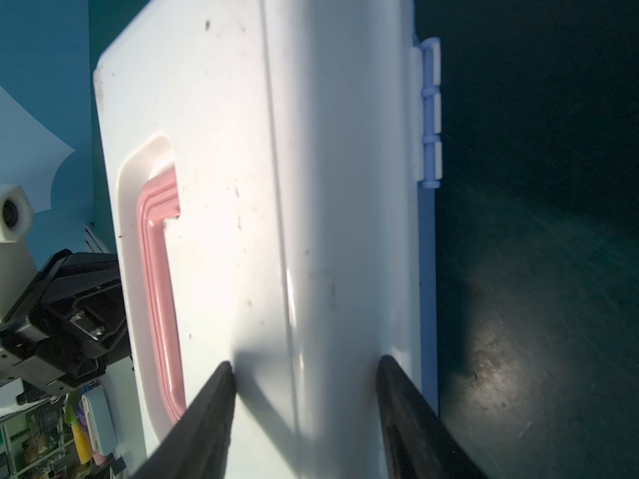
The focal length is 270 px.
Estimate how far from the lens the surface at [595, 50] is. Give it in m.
0.118 m.

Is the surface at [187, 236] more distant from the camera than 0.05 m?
Yep.

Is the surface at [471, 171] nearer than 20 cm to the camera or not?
Yep.

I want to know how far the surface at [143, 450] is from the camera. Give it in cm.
56.3 cm.

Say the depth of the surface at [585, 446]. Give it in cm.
14.6 cm.

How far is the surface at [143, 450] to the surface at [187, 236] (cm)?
71.1 cm.

